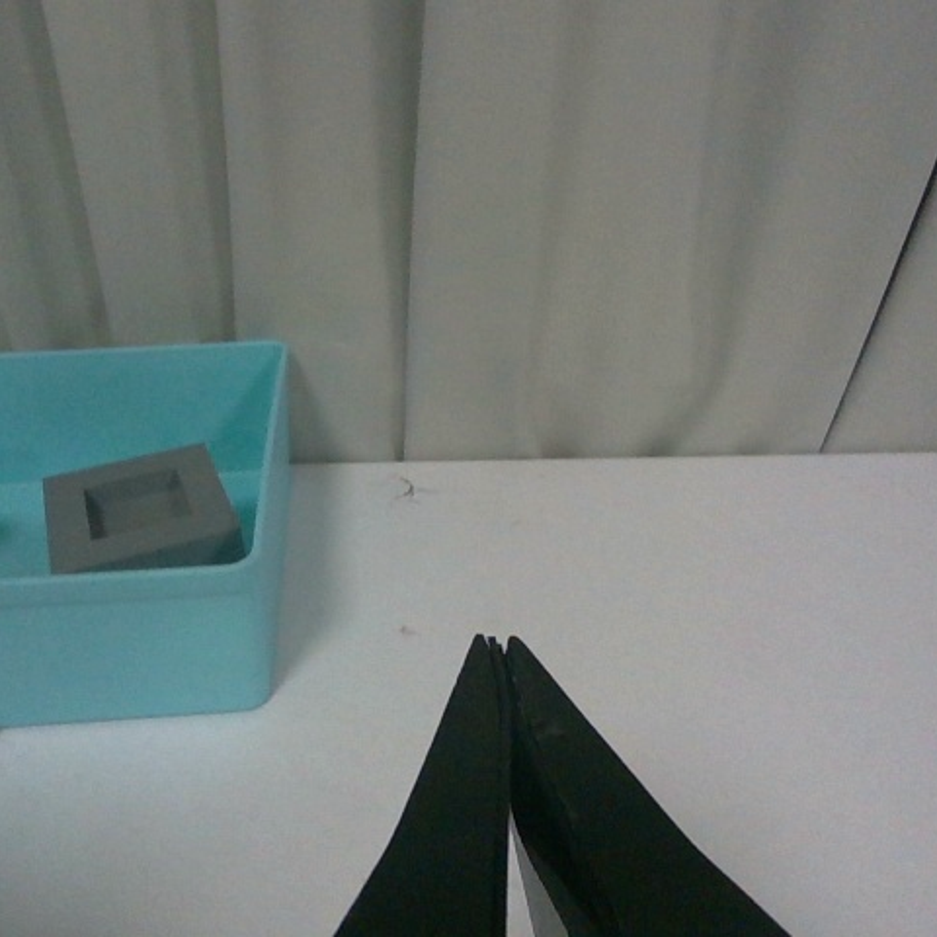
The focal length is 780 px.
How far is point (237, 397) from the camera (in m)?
0.536
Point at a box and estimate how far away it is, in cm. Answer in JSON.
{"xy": [14, 645], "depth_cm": 35.0}
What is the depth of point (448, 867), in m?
0.063
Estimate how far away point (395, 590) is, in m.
0.470
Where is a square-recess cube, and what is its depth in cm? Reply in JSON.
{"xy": [149, 512], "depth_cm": 41.5}
